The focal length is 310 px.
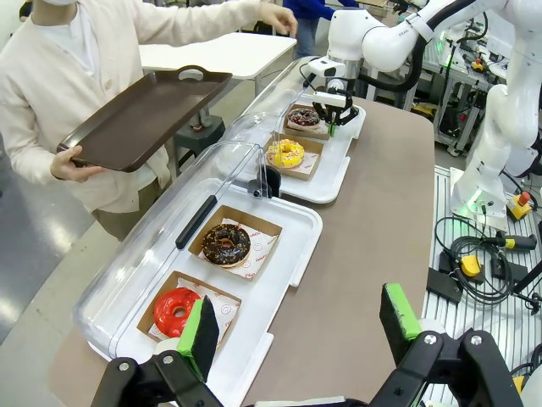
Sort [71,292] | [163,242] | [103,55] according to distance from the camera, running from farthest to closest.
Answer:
[71,292] → [103,55] → [163,242]

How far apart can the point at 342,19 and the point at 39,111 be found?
2.222 feet

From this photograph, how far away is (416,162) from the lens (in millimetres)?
799

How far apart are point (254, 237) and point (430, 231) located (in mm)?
403

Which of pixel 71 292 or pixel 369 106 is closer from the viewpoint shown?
pixel 369 106

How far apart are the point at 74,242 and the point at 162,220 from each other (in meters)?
1.617

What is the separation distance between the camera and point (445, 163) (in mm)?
2187

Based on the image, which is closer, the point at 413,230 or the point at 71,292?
the point at 413,230

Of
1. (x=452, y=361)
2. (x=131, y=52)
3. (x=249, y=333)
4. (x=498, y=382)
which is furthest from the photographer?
(x=131, y=52)

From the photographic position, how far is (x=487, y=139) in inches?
28.62

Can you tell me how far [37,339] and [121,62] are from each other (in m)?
1.501

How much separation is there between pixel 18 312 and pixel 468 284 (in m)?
2.126

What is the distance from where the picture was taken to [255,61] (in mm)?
1287

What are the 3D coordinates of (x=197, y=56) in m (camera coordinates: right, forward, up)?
(-0.353, 1.359, 0.742)

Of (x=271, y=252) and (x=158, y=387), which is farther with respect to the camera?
(x=271, y=252)

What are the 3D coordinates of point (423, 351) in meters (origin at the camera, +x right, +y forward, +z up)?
(0.050, 0.084, -0.047)

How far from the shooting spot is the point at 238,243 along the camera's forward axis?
58.1 cm

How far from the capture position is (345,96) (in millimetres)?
657

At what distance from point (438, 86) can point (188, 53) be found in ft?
7.567

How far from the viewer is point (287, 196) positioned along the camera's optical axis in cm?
70.2

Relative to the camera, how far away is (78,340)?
1.519 feet

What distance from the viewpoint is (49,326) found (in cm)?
125.2

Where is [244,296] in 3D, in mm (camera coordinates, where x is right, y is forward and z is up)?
(-45, 534, -159)
